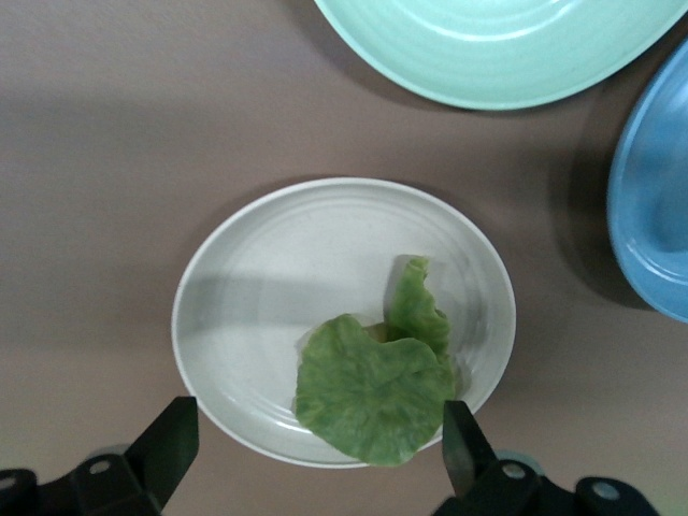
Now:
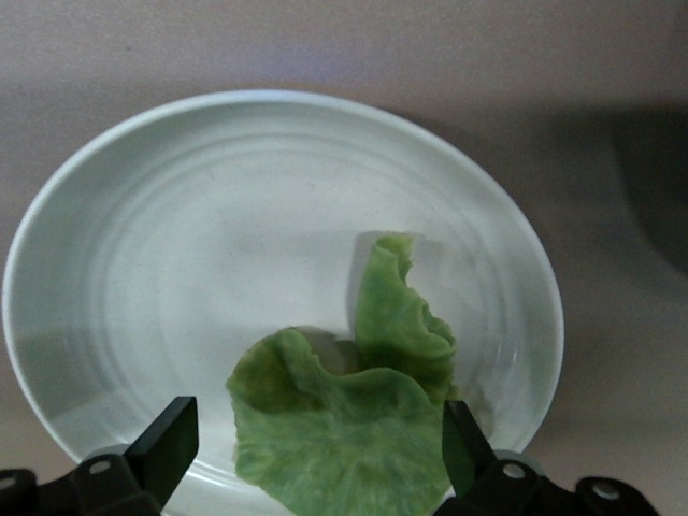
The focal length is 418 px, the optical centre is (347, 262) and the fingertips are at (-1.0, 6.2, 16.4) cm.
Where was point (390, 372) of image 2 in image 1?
[412, 341]
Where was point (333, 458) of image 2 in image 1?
[362, 407]
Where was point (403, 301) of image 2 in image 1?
[422, 298]
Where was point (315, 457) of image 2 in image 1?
[349, 407]
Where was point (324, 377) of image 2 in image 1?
[366, 346]
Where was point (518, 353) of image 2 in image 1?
[488, 333]
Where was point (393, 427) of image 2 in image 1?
[407, 381]
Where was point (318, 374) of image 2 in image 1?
[362, 344]
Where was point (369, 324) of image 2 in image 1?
[399, 311]
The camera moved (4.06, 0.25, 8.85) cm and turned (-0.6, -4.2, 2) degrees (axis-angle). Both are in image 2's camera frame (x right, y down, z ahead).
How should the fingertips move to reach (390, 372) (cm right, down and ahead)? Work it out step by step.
In image 1: (412, 341)
Lens distortion: small
With the camera's turn undone = (412, 341) rotated by (0.6, 4.2, -2) degrees = (446, 335)
Parallax in x = 446 - 390 = 56 px
Pixels from centre = 446 - 347 = 99 px
Depth = (focal length × move right - pixels from centre × move ahead) / parallax = (418 × 4.06 - 99 × 8.85) / 56 = (1697.08 - 876.15) / 56 = 820.93 / 56 = 14.7 cm
Right of the camera = (x - centre x) × depth / focal length = (390 - 347) × 14.7 / 418 = 1.5 cm
Down from the camera = (y - centre y) × depth / focal length = (372 - 262) × 14.7 / 418 = 3.9 cm
From the fingertips = (right, down, depth) - fingertips = (1.5, 3.9, 14.7) - (-1.0, 6.2, 16.4) = (2.5, -2.3, -1.7) cm
Between the fingers? no
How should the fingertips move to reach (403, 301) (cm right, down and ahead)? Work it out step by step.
In image 1: (422, 298)
Lens distortion: small
With the camera's turn undone = (422, 298) rotated by (0.6, 4.2, -2) degrees = (455, 291)
Parallax in x = 455 - 403 = 52 px
Pixels from centre = 455 - 347 = 108 px
Depth = (focal length × move right - pixels from centre × move ahead) / parallax = (418 × 4.06 - 108 × 8.85) / 52 = (1697.08 - 955.8) / 52 = 741.28 / 52 = 14.3 cm
Right of the camera = (x - centre x) × depth / focal length = (403 - 347) × 14.3 / 418 = 1.9 cm
Down from the camera = (y - centre y) × depth / focal length = (301 - 262) × 14.3 / 418 = 1.3 cm
From the fingertips = (right, down, depth) - fingertips = (1.9, 1.3, 14.3) - (-1.0, 6.2, 16.4) = (2.9, -4.9, -2.1) cm
Between the fingers? no
